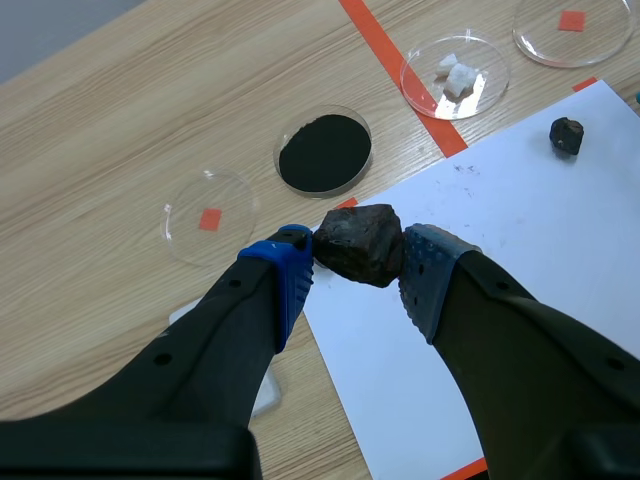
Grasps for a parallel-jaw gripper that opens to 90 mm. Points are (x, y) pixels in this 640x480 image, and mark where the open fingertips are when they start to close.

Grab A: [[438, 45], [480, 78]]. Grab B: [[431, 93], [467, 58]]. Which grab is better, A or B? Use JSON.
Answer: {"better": "B", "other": "slips"}

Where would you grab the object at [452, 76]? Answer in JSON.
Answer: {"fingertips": [[434, 60], [478, 97]]}

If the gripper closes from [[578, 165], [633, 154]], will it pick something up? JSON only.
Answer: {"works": false, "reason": "misses"}

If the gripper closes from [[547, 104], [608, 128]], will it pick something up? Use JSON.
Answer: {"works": false, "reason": "misses"}

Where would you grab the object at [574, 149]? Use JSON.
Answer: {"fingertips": [[532, 130], [596, 152]]}

